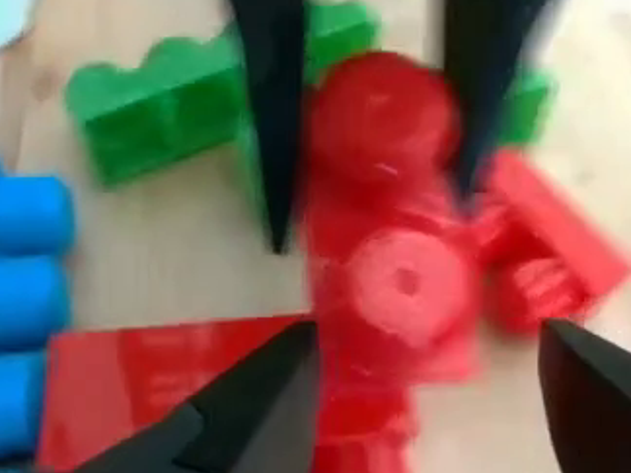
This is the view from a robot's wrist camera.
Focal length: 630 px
Does the end effector need a leftward or rightward shift to align with the small green brick at pixel (160, 111)?

Left, judging by the image.

What forward advance puts the fingertips level with the small green brick at pixel (160, 111) (metres)?

0.131 m in the pointing direction.

Tell me how much farther the gripper must advance to line up with the red block at pixel (563, 267). In metres, please.

0.092 m.

